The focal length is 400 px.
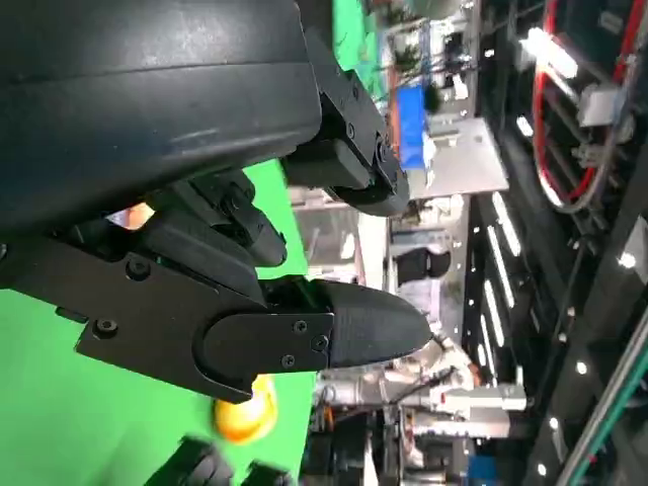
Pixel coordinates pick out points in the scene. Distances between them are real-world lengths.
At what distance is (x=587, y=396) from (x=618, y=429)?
30.59 inches

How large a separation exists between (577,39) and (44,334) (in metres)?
6.08

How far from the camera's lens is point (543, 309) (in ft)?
17.70

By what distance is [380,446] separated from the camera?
120.99 inches

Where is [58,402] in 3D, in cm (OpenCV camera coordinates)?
(-16.2, 9.5, 23.5)

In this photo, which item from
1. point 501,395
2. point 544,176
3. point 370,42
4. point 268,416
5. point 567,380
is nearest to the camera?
point 268,416

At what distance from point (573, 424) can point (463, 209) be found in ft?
10.41

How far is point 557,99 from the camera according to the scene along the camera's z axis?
5.39 metres

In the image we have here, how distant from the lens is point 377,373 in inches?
110.99

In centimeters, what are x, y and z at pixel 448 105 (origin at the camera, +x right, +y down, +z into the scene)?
(192.6, -226.7, 646.5)

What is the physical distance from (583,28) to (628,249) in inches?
109.75

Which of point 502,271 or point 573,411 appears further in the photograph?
point 502,271

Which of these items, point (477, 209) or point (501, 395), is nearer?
point (501, 395)

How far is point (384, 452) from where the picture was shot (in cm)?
305.8

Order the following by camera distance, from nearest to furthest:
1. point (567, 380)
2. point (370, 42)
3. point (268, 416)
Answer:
1. point (268, 416)
2. point (370, 42)
3. point (567, 380)

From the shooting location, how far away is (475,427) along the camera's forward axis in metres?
5.79

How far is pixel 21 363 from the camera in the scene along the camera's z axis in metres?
0.22

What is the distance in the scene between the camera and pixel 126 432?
28.7 cm

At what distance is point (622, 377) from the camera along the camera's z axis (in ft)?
11.66

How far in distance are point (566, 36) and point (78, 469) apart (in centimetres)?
630.4

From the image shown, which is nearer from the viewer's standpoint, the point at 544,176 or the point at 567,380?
the point at 567,380

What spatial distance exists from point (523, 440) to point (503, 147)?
4433mm

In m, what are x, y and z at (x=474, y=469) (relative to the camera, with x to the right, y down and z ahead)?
(2.087, 3.253, 5.690)
